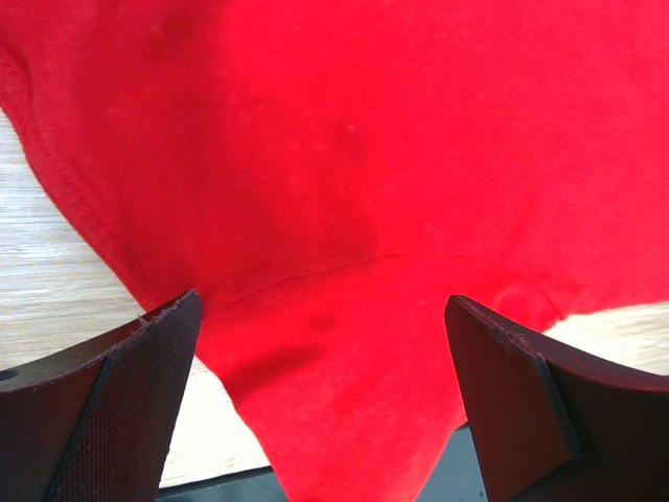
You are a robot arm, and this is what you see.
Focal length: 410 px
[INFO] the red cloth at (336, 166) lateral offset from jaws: 0.4 centimeters right
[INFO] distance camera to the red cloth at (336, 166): 16.0 centimeters
